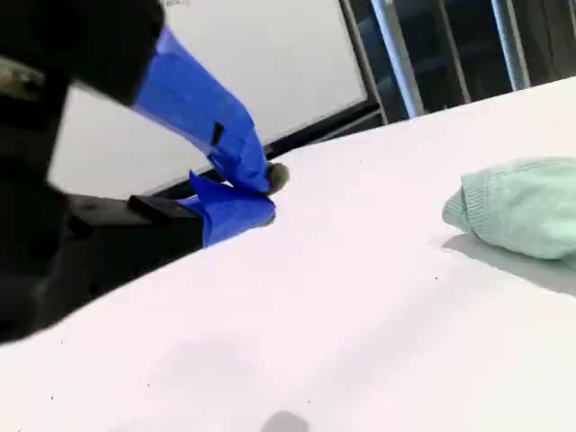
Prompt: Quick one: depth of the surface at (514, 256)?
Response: Around 0.137 metres.

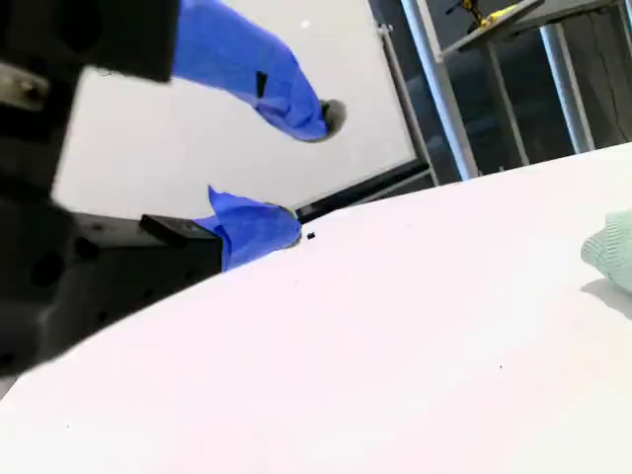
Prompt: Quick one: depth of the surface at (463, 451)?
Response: Around 0.107 metres.

